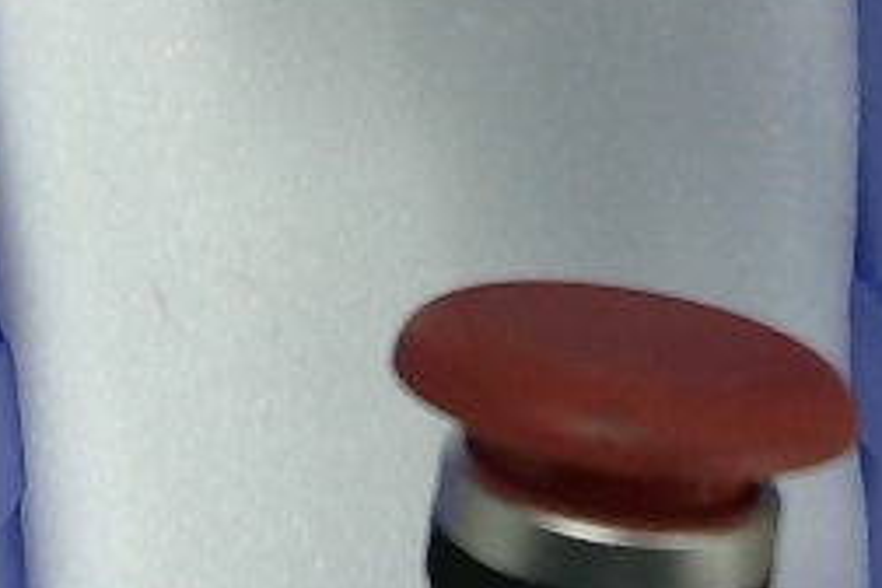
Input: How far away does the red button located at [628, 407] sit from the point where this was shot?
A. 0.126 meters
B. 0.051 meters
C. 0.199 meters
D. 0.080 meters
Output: A
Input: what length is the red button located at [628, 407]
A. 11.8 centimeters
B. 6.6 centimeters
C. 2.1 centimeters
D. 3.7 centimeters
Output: D
